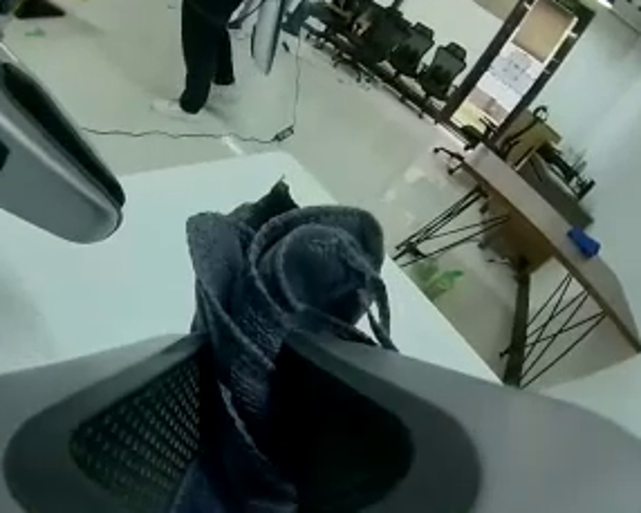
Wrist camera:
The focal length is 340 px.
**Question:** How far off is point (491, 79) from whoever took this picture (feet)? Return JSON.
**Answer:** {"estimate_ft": 13.8}

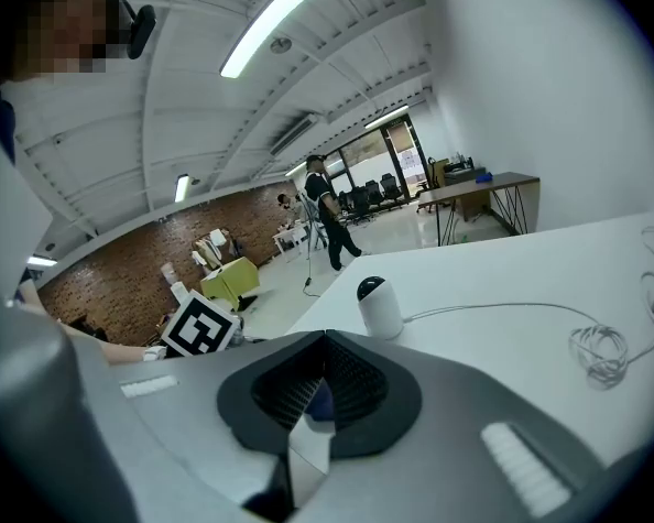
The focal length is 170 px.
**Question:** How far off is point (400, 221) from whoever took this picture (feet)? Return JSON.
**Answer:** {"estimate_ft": 11.4}

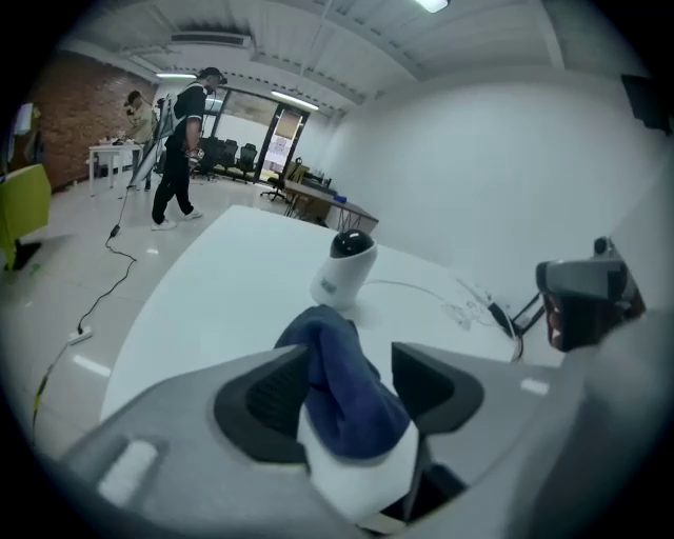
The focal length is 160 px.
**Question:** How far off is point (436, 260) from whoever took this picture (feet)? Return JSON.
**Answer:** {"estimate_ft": 3.5}

